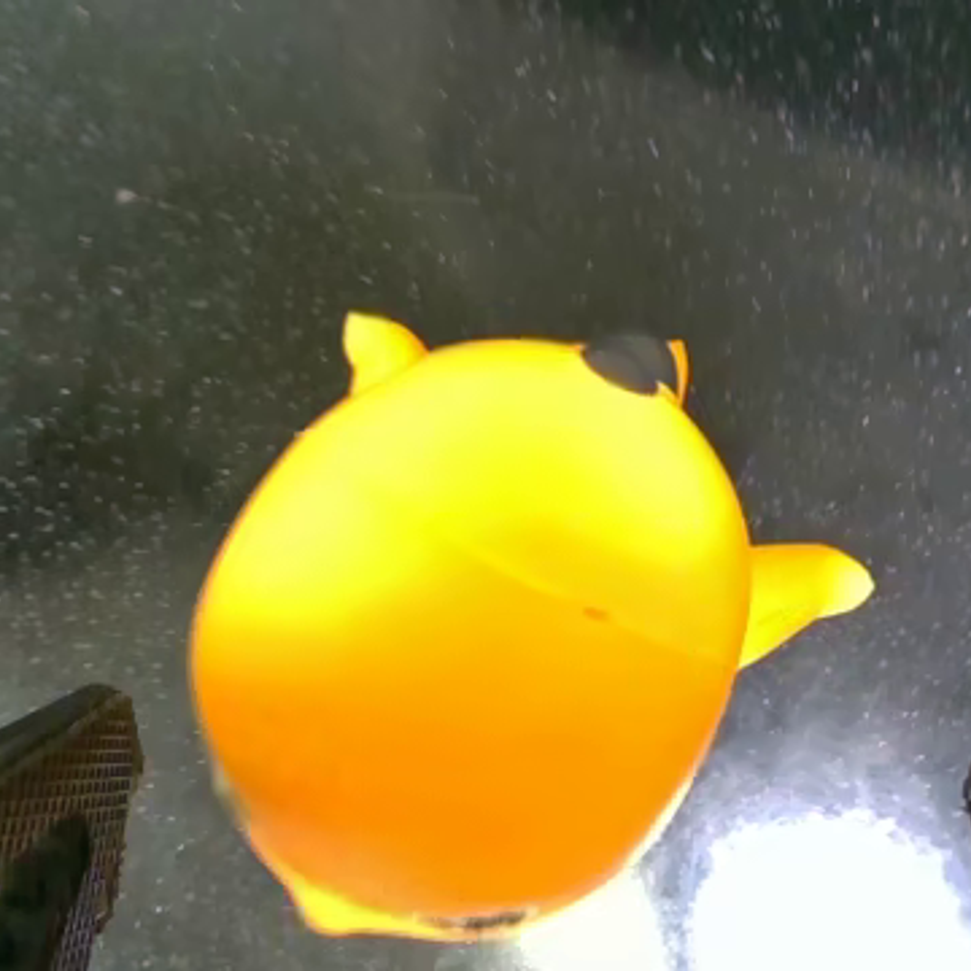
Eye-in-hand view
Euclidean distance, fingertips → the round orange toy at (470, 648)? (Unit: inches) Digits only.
1.1

